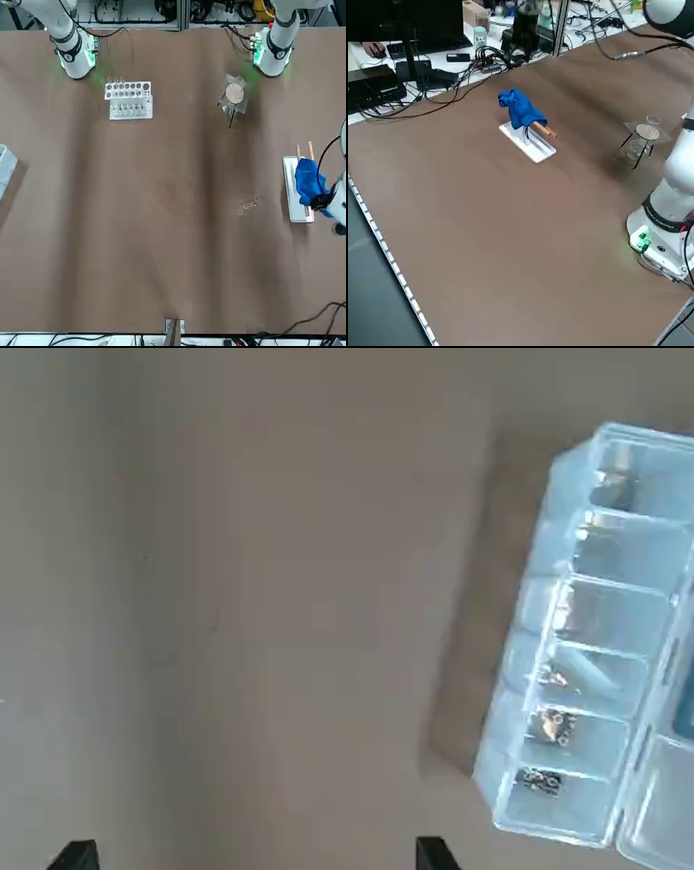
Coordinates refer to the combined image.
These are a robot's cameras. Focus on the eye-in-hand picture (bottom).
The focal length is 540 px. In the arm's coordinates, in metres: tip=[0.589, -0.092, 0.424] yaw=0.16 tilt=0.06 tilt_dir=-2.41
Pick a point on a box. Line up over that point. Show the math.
Box: pixel (605, 698)
Going straight down, the gripper lands at: (303, 646)
Error right in the picture ≈ 0.265 m
Error up in the picture ≈ -0.035 m
Picture right, in the arm's axes = (cos(yaw), sin(yaw)) = (cos(0.16), sin(0.16)) = (0.987, 0.159)
Picture up, in the arm's axes = (-sin(yaw), cos(yaw)) = (-0.159, 0.987)
Move = error right × picture right + error up × picture up = 0.265 × (0.987, 0.159) + (-0.035) × (-0.159, 0.987) = (0.267, 0.008) m
Target = tip + move = (0.589, -0.092) + (0.267, 0.008) = (0.856, -0.084) m
Distance to move = √(0.267² + 0.008²) = 0.267 m
Lined up already (within 0.02 m)? 0.267 ≥ 0.02, so no
